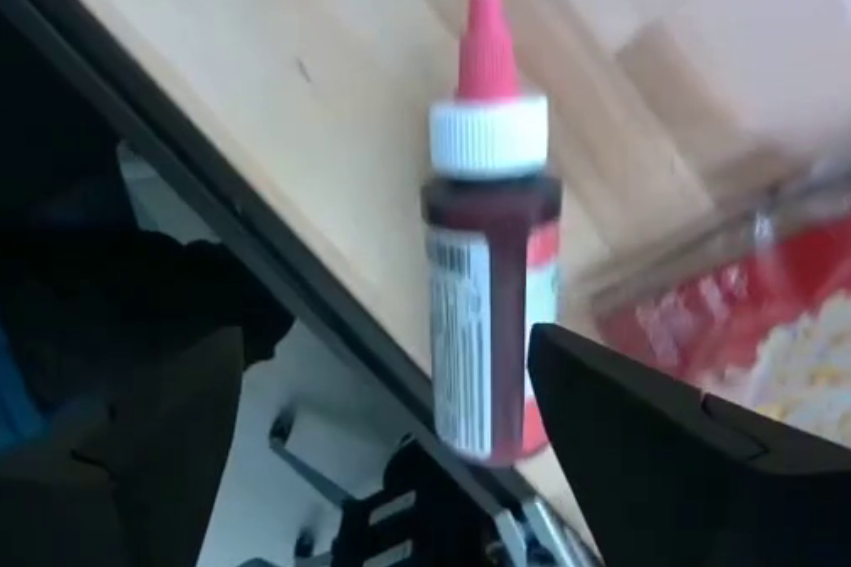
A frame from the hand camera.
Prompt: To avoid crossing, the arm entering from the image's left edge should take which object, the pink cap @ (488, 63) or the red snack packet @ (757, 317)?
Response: the pink cap

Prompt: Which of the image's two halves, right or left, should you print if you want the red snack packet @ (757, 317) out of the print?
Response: left

